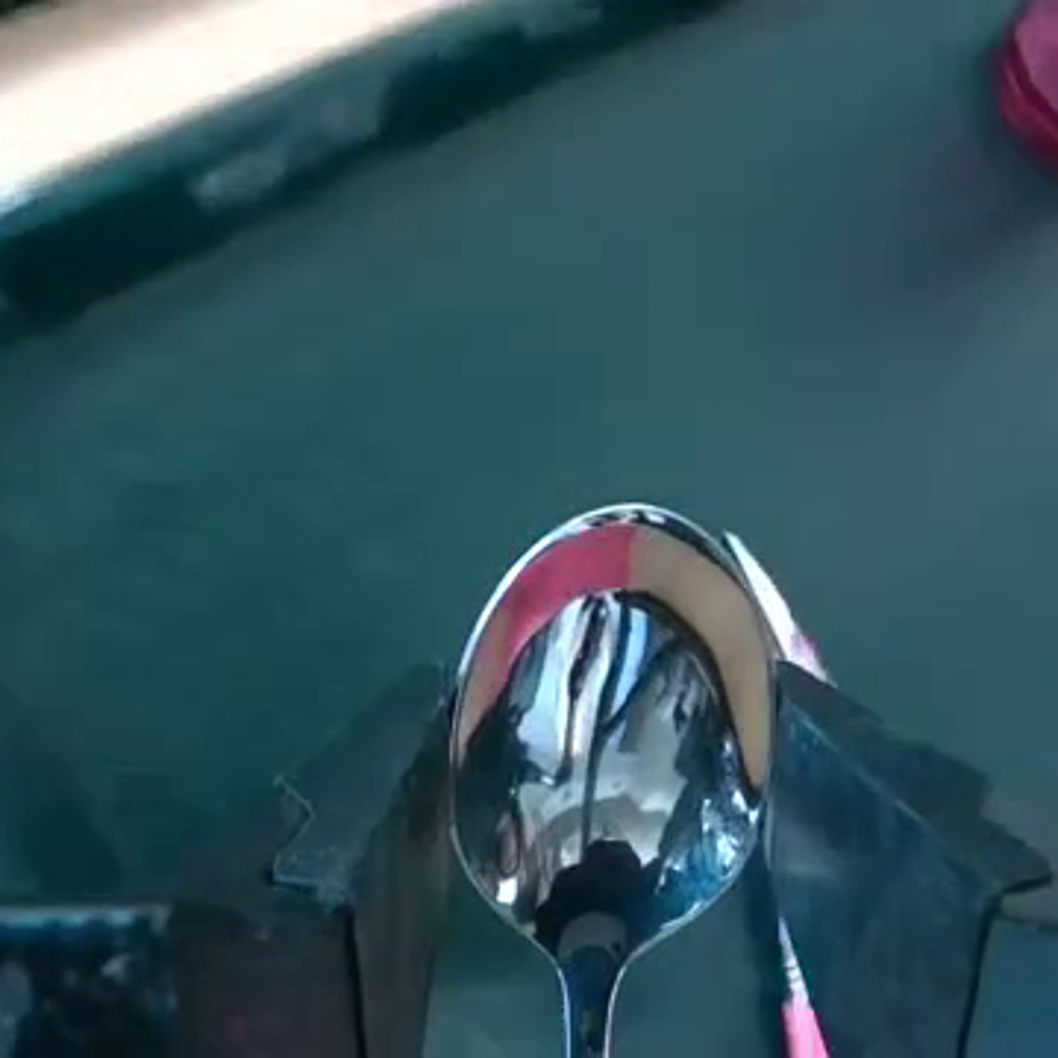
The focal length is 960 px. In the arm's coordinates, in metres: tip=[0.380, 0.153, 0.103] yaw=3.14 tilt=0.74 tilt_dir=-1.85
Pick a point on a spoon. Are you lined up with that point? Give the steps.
Spoon: at (601, 724)
Where the gripper would land if lowered straight down: (604, 704)
Error right in the image ≈ -0.007 m
Error up in the image ≈ -0.006 m
Image right, in the arm's axes = (cos(yaw), sin(yaw)) = (cos(3.14), sin(3.14)) = (-1.000, 0.002)
Image up, in the arm's axes = (-sin(yaw), cos(yaw)) = (-0.002, -1.000)
Move = error right × image right + error up × image up = -0.007 × (-1.000, 0.002) + (-0.006) × (-0.002, -1.000) = (0.007, 0.006) m
Goal = tip + move = (0.380, 0.153) + (0.007, 0.006) = (0.387, 0.159) m
Length of the move = √(0.007² + 0.006²) = 0.009 m
Lined up (within 0.02 m)? 0.009 < 0.02, so yes
